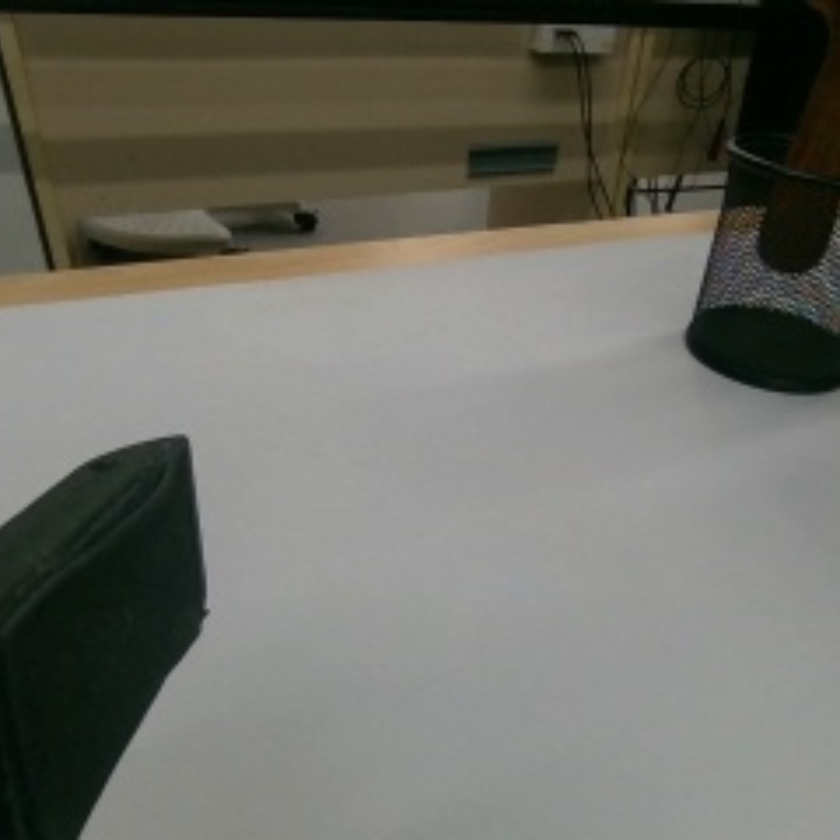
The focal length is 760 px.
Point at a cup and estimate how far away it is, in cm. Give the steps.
Position in the image: (778, 327)
Opposite edges: (778, 391), (826, 179)
Size in pixels = √((826 − 778)² + (391 − 179)²) = 217 px
Real size ≈ 9.6 cm
Depth = focal length × real size ÷ size in pixels = 760 × 9.6 ÷ 217 = 33.6 cm
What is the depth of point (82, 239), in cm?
130.7
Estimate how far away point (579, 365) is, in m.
0.365
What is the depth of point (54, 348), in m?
0.345
